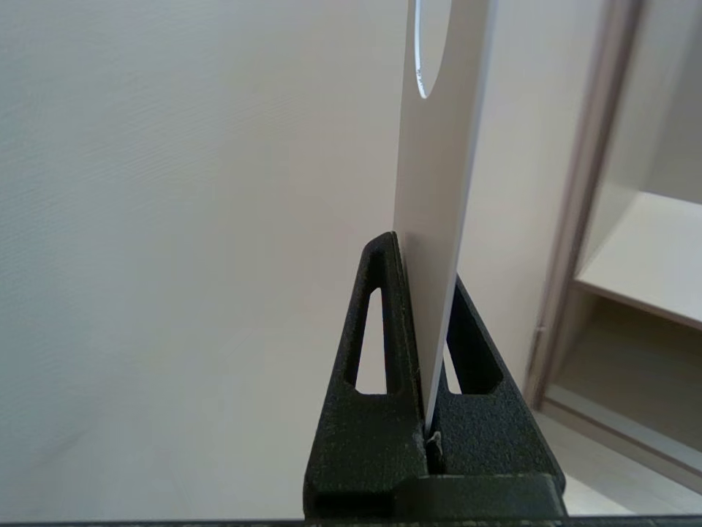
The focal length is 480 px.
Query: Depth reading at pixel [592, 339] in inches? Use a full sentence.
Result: Measured from the camera, pixel [592, 339] is 47.0 inches away.
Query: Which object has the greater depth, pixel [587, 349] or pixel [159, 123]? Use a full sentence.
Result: Between pixel [587, 349] and pixel [159, 123], the one lying at greater depth is pixel [587, 349].
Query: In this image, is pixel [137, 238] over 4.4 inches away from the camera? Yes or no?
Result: Yes.
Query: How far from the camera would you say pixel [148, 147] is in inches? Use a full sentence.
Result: Pixel [148, 147] sits 8.6 inches from the camera.
